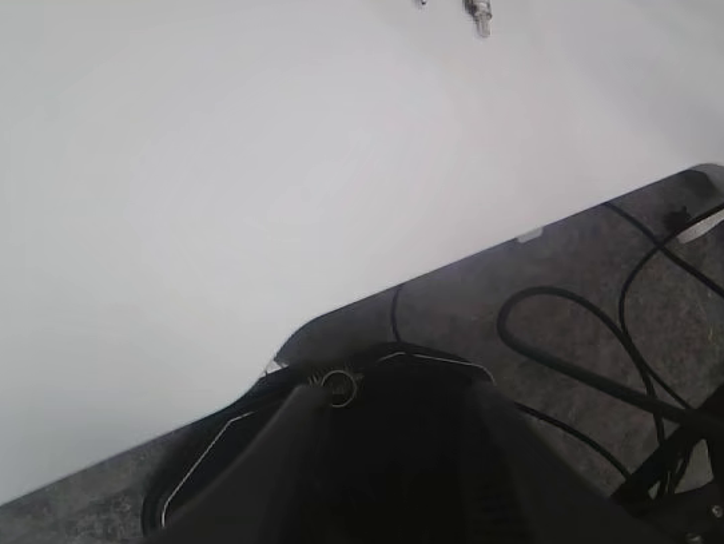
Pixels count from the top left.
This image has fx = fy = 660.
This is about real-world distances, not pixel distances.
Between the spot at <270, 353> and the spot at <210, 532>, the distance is 263 millimeters.
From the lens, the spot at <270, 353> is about 336 millimeters away.
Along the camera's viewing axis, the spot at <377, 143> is 372 millimeters out.
